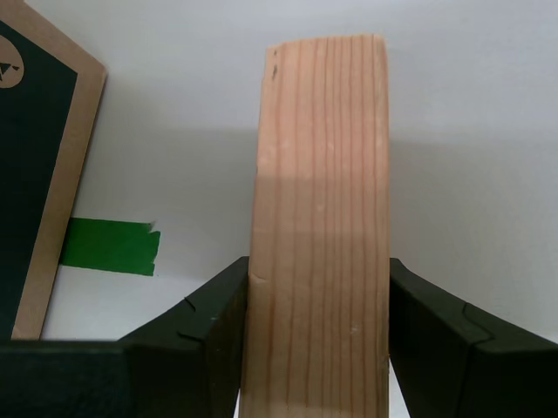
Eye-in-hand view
- Between the spot at (496, 169) and the spot at (294, 300), which is nearer the lens? Answer in a sentence.
- That would be the spot at (294, 300).
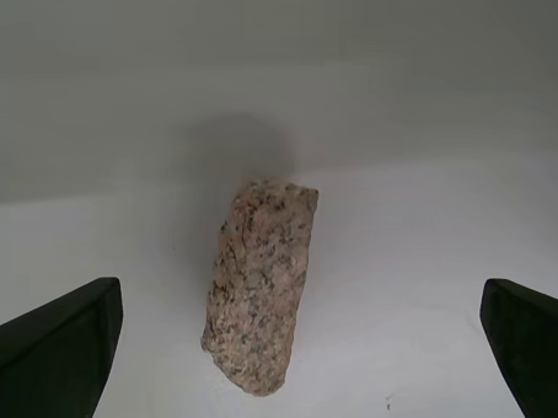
- Between the spot at (357, 54) and the spot at (461, 362), which is nearer the lens? Answer in a sentence.
- That would be the spot at (357, 54).
